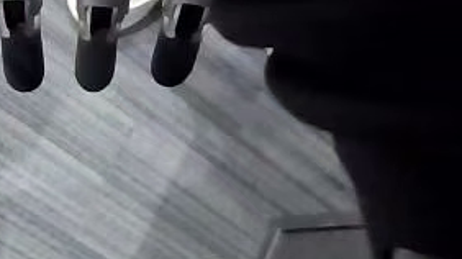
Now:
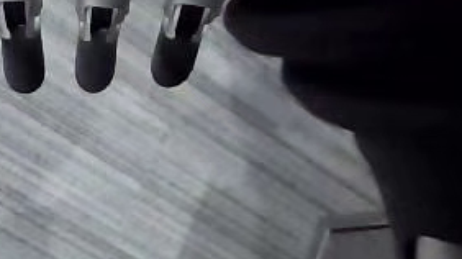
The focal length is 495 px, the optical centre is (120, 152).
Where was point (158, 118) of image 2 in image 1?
[124, 113]
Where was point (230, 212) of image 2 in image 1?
[191, 209]
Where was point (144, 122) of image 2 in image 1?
[111, 116]
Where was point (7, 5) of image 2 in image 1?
on the gripper
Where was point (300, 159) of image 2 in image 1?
[262, 161]
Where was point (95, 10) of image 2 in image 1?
on the gripper
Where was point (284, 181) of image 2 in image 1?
[245, 181]
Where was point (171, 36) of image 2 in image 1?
on the gripper
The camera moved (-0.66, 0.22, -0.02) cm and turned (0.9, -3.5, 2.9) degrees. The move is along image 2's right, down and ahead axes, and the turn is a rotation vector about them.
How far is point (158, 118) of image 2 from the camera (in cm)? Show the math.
Same point in image 1: (124, 113)
Lens distortion: small
Corrected for the turn = (124, 113) rotated by (-0.9, 3.5, -2.9) degrees = (152, 120)
Shift in x = 152 - 158 = -6 px, too small to triangulate
Depth by eye ≈ 68.8 cm
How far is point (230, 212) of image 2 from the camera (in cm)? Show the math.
Same point in image 1: (191, 209)
Lens distortion: small
Corrected for the turn = (191, 209) rotated by (-0.9, 3.5, -2.9) degrees = (225, 213)
Shift in x = 225 - 230 = -5 px, too small to triangulate
Depth by eye ≈ 72.0 cm
